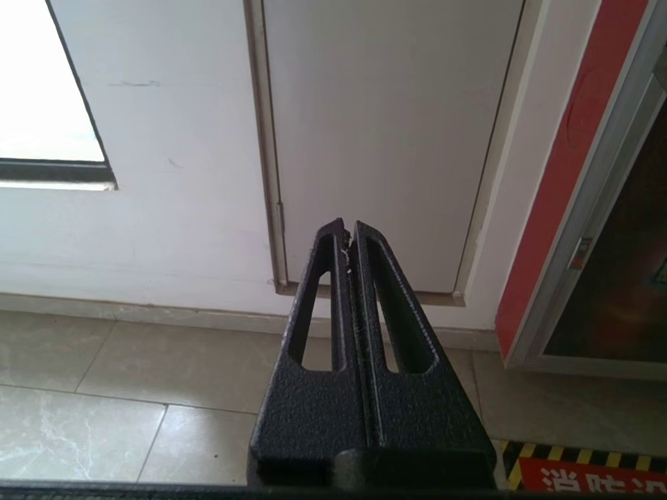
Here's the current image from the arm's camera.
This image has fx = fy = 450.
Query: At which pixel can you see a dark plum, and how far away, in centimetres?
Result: No dark plum visible.
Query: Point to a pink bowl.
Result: Not in view.
